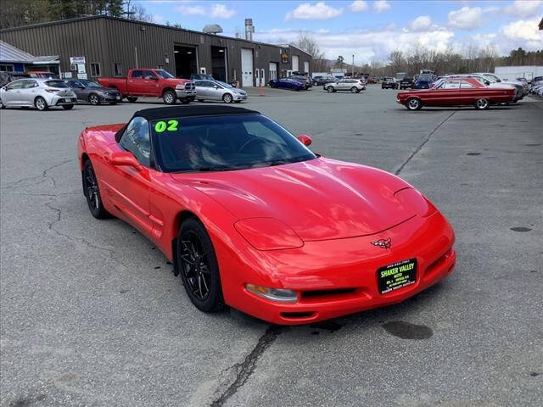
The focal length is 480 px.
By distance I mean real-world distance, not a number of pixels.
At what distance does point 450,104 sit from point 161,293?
2137 centimetres

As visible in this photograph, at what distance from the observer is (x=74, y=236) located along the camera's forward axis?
5148 millimetres

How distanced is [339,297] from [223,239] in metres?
0.80

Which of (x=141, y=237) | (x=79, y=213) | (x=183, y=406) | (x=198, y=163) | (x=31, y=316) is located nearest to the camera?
(x=183, y=406)

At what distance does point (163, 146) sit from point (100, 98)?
2518cm

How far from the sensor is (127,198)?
4.55 m

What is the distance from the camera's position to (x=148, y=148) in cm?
430

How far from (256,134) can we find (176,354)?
2325 mm

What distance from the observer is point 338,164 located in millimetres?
4355

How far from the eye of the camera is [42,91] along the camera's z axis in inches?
914

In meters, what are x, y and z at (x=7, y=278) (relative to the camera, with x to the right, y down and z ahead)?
(-2.24, 0.64, 4.10)

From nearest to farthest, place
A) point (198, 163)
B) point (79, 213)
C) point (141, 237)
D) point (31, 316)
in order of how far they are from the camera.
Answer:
point (31, 316)
point (198, 163)
point (141, 237)
point (79, 213)

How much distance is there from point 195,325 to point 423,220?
1.74m

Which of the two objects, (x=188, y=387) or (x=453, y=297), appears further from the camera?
(x=453, y=297)

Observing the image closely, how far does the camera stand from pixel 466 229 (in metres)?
5.03

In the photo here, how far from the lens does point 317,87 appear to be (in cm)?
6831

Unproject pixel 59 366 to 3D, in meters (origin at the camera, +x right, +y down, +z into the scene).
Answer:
(-1.24, 0.96, 2.83)

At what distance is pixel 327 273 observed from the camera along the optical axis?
2.81m

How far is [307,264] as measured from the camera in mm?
2830

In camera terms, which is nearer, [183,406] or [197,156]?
[183,406]

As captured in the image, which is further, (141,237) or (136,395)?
(141,237)

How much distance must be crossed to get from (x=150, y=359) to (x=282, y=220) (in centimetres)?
116

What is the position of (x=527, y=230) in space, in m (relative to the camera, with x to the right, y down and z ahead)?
(2.62, 0.27, 4.95)
